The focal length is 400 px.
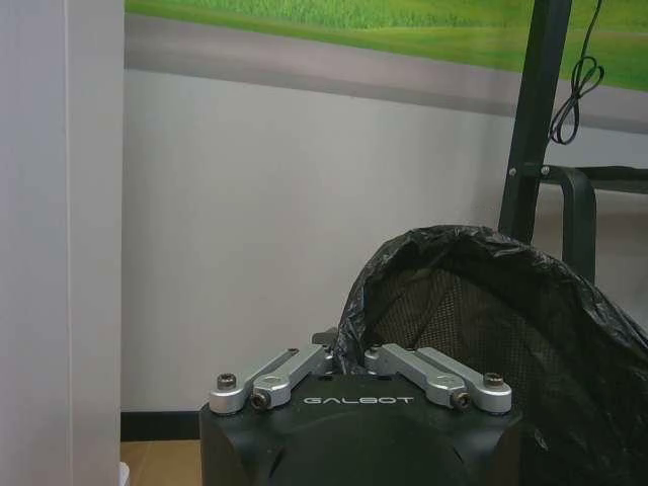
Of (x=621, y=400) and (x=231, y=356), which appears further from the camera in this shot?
(x=231, y=356)

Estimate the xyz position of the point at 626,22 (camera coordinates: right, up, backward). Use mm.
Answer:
(603, 457, -801)

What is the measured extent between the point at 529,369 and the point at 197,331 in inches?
24.36

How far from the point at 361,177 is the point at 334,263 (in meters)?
0.174

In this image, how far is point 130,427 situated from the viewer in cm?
76.1

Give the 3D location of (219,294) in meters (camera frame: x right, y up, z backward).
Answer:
(-0.204, -0.085, -0.752)

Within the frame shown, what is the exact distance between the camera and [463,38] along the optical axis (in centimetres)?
74.9

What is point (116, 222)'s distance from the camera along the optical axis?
0.458 m

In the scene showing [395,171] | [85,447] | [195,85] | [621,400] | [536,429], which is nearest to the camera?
[621,400]

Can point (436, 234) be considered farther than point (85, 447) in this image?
No

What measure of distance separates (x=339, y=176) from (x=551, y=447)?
56.8 cm

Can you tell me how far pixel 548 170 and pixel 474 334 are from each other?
43.5 cm

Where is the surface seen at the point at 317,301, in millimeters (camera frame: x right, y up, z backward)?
(-19, -103, -789)

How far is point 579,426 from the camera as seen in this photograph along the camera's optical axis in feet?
0.871

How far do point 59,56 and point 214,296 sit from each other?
1.699 ft

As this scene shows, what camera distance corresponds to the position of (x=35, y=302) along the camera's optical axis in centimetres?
27.3

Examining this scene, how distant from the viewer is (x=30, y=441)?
27.8 centimetres

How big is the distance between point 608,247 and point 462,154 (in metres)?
0.418

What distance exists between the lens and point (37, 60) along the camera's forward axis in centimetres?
25.8

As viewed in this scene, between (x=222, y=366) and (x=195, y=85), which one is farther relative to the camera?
(x=222, y=366)

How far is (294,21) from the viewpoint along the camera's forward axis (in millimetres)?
690

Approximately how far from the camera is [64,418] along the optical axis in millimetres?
335

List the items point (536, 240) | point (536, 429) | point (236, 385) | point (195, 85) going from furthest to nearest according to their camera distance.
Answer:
point (536, 240), point (195, 85), point (536, 429), point (236, 385)
